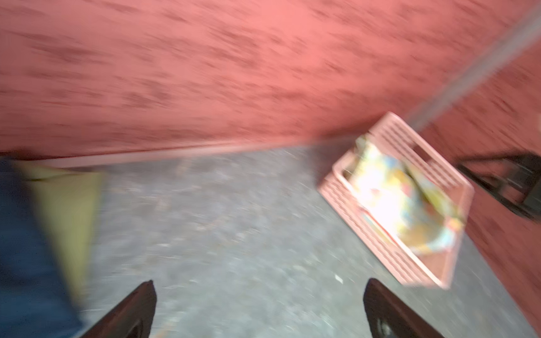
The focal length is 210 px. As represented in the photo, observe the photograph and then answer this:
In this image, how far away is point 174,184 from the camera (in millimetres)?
364

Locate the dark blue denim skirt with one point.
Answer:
(0, 245)

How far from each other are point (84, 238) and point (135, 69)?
0.220 m

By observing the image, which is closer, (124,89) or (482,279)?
(124,89)

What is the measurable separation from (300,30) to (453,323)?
1.922ft

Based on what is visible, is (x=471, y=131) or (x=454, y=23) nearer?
(x=454, y=23)

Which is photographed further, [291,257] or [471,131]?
[471,131]

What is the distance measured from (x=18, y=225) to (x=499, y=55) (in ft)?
3.127

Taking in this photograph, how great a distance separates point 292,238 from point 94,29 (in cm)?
39.1

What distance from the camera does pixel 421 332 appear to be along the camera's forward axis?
67 mm

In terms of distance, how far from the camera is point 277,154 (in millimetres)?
490

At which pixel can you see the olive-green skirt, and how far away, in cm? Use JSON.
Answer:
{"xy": [68, 212], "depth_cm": 26.7}

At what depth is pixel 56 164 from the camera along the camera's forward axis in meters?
0.315

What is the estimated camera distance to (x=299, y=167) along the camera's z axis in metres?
0.494

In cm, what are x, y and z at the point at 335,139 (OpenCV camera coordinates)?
(17.9, -7.6, 59.4)

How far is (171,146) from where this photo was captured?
41.1 centimetres

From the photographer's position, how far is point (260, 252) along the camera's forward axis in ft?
1.188

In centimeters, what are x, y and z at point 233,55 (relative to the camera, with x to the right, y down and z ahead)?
(-5.3, -15.0, 29.6)

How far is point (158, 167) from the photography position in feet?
1.210
